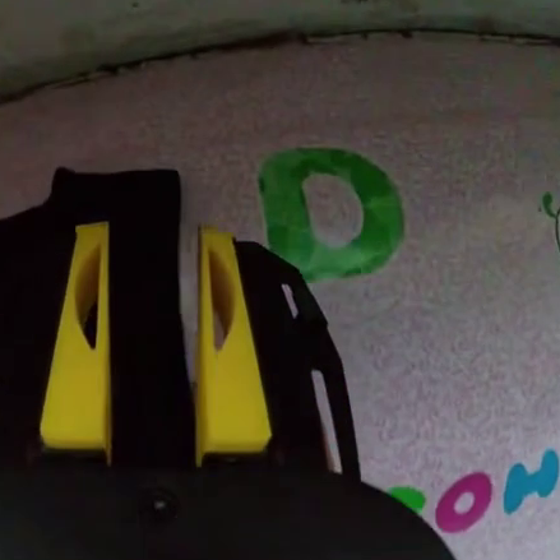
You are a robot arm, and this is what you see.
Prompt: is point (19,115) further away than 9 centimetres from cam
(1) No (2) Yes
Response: 2

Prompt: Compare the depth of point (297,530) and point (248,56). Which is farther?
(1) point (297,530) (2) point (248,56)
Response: 2

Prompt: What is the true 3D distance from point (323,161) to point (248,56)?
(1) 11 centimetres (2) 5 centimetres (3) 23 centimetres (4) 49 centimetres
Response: 1

